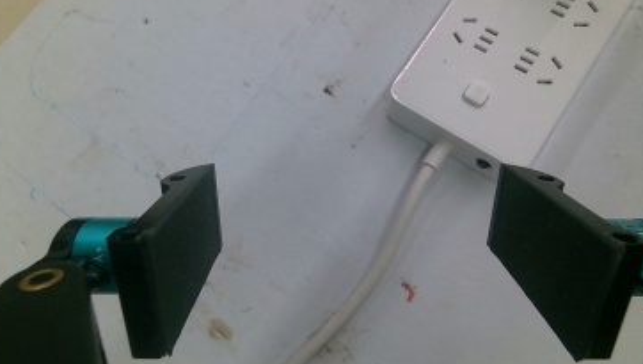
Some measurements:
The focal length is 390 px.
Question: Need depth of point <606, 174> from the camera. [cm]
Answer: Roughly 22 cm

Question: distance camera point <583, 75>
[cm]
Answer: Roughly 21 cm

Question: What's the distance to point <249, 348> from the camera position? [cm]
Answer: Roughly 22 cm

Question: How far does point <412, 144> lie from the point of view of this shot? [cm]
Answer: Roughly 24 cm

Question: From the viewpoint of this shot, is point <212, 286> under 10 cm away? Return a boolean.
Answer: False

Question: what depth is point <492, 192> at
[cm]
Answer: Roughly 23 cm

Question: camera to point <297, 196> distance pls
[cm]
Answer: Roughly 24 cm

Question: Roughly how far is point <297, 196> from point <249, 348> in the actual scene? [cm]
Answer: Roughly 9 cm

